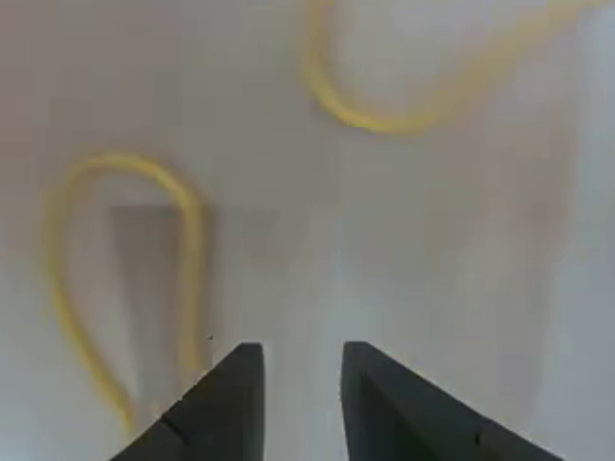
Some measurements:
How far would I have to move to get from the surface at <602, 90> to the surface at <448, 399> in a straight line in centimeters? 6.6 cm
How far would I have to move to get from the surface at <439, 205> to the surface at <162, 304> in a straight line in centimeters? 6.4 cm
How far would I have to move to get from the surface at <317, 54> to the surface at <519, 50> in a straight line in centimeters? 3.5 cm
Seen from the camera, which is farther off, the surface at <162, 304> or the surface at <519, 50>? The surface at <162, 304>
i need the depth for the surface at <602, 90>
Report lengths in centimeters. 11.5 cm
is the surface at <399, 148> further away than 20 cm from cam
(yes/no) No
